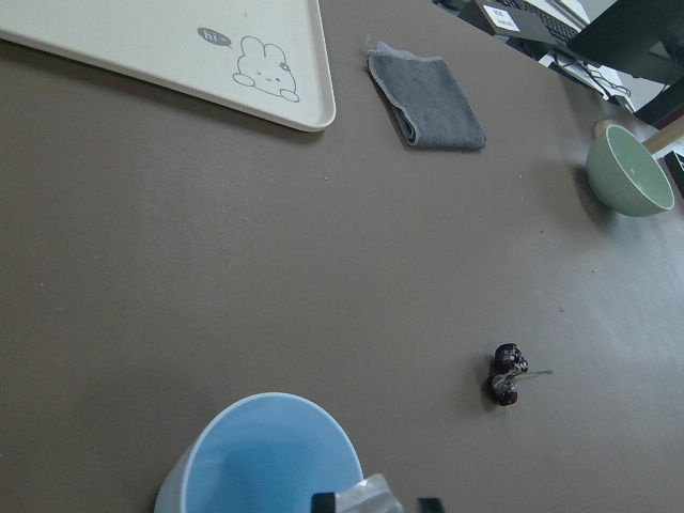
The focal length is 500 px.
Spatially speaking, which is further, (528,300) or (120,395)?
(528,300)

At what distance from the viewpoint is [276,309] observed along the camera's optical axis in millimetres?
322

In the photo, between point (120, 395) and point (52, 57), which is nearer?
point (120, 395)

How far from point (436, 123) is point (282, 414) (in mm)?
376

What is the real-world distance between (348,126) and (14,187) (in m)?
0.271

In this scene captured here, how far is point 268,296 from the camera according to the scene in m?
0.323

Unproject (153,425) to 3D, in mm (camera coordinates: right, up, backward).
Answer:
(-96, -84, -252)

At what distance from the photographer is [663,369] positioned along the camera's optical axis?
1.814 ft

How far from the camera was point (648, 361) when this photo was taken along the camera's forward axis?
21.43 inches

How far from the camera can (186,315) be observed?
0.287 metres

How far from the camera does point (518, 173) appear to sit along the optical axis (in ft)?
1.902

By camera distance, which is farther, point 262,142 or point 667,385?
point 667,385

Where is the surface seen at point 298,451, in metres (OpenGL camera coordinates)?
(-0.021, -0.091, -0.236)

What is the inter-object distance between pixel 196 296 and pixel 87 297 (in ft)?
0.191

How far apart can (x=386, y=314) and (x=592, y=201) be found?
42.9 cm

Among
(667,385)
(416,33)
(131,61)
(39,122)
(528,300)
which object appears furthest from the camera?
(416,33)

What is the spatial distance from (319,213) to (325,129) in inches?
3.60

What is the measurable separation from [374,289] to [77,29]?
0.899 ft

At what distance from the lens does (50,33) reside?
0.323m

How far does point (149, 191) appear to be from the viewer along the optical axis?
311 millimetres

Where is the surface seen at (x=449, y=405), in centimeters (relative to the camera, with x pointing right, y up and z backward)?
(7.8, -10.7, -36.3)

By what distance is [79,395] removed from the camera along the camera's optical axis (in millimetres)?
240

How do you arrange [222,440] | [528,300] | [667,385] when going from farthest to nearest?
[667,385] > [528,300] > [222,440]
